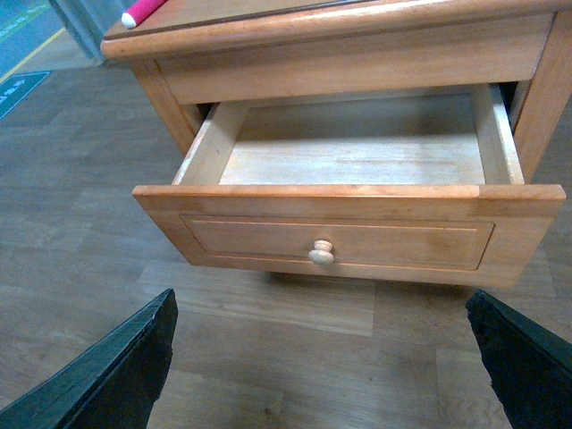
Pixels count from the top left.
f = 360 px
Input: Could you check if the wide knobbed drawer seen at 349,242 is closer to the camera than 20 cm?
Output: nope
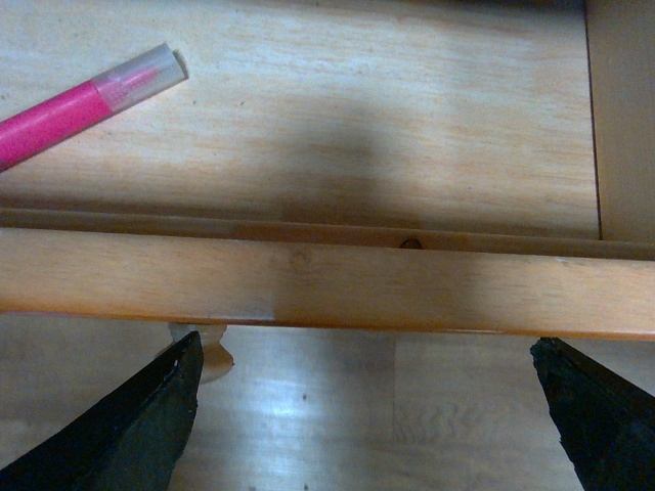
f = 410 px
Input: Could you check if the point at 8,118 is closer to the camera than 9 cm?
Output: nope
